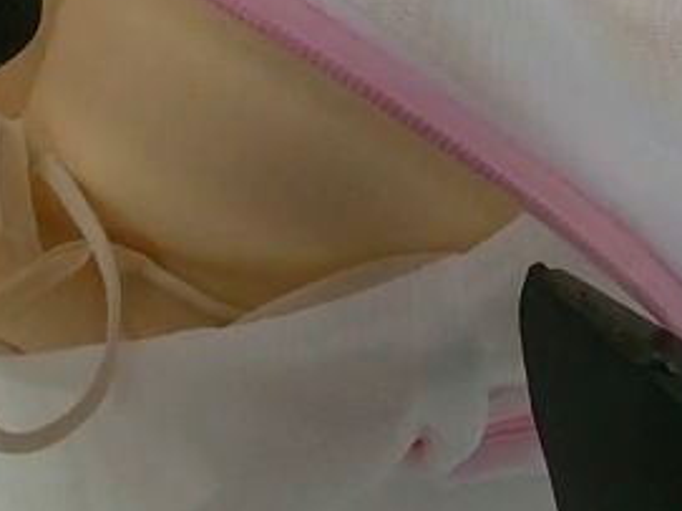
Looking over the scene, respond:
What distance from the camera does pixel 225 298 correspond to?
194 millimetres

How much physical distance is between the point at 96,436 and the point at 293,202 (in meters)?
0.06

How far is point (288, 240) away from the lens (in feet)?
0.62

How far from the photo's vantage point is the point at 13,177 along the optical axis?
194mm

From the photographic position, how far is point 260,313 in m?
0.19

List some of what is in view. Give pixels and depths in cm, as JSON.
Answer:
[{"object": "beige bra", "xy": [217, 137], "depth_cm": 18.6}]

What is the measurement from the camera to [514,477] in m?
0.22

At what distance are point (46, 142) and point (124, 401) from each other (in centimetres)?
5.4

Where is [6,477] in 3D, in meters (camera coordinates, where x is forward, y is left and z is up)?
(0.207, 0.070, -0.046)

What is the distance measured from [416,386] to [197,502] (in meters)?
0.05

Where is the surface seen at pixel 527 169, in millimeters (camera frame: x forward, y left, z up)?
(117, -21, 10)

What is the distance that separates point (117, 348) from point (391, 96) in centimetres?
10.6

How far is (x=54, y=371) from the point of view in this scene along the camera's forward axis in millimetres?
199

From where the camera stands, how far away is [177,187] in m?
0.19

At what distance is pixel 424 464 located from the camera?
214 mm
